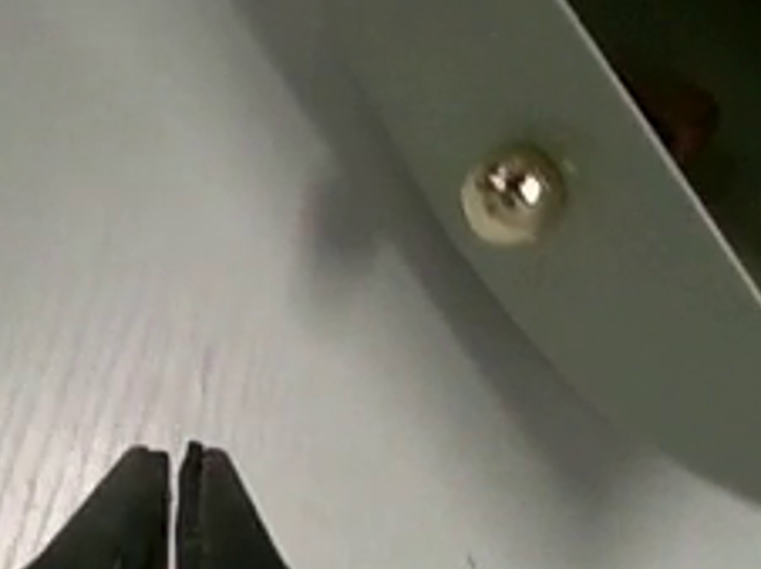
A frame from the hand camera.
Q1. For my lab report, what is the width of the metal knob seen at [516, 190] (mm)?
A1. 22 mm

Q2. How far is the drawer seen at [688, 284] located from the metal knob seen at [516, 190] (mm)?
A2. 41 mm

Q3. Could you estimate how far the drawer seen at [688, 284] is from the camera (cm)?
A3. 27.5 cm

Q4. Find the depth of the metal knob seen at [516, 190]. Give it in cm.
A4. 28.6 cm

